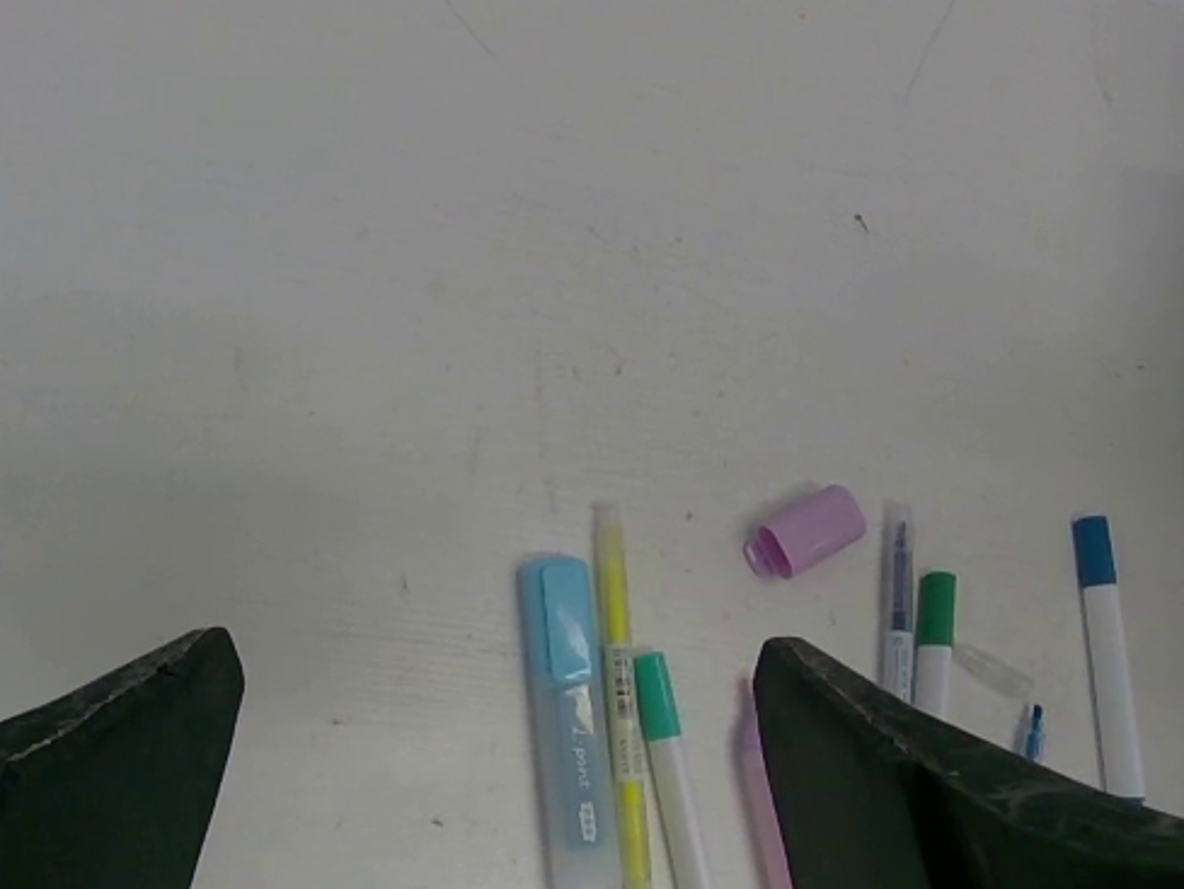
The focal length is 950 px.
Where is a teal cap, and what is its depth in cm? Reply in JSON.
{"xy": [654, 691], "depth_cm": 33.8}
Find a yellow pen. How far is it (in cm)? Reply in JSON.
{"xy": [628, 756], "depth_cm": 33.2}
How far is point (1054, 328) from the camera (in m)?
0.430
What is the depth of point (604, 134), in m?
0.395
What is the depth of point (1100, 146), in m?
0.464
